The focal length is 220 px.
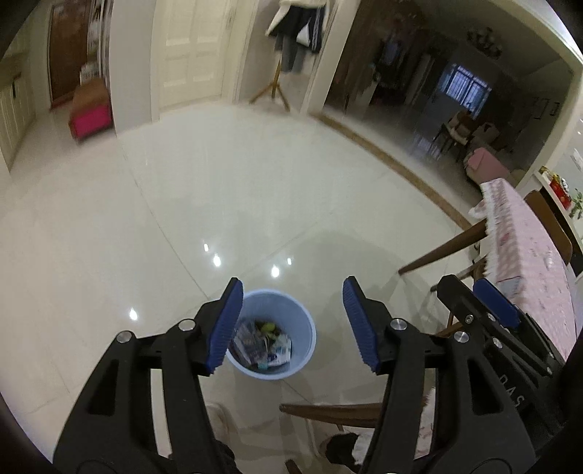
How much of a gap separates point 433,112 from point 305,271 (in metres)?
5.56

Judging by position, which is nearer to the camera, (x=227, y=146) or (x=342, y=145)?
(x=227, y=146)

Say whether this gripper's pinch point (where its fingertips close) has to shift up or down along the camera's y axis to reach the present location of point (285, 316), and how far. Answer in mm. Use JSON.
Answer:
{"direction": "down", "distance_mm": 245}

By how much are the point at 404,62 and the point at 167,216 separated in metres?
5.14

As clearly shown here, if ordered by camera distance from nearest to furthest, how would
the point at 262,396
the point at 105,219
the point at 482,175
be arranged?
the point at 262,396 < the point at 105,219 < the point at 482,175

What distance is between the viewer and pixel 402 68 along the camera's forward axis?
11.593ft

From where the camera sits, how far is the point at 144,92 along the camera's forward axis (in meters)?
1.26

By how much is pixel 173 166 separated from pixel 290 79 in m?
1.63

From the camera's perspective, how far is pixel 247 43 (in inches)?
62.23

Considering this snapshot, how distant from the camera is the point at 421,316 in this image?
933 millimetres

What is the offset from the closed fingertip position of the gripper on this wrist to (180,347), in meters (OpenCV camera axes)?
(-0.044, 0.013, -0.060)

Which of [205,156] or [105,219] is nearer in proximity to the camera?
[105,219]

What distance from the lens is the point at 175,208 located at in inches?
39.14

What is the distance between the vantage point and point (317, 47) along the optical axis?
4.788 feet

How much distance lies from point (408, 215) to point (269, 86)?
1852mm

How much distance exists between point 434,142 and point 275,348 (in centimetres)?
401.1

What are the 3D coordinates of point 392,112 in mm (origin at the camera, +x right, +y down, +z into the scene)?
(1902, -2175, 3663)

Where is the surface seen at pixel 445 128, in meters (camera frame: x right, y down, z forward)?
(2.545, -1.609, 2.897)

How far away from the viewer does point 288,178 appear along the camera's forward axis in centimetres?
136.3

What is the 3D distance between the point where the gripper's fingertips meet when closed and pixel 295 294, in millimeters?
785

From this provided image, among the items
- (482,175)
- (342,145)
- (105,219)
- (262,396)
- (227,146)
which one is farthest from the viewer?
(482,175)

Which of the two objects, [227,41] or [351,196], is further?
[227,41]

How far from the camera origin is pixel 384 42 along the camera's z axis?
8.716 feet

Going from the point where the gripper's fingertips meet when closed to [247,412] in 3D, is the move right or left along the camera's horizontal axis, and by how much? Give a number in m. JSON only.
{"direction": "left", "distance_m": 0.149}

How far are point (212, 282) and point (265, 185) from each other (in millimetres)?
651

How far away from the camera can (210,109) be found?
1.82 m

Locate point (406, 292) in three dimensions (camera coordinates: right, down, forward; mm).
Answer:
(573, 344, 1012)
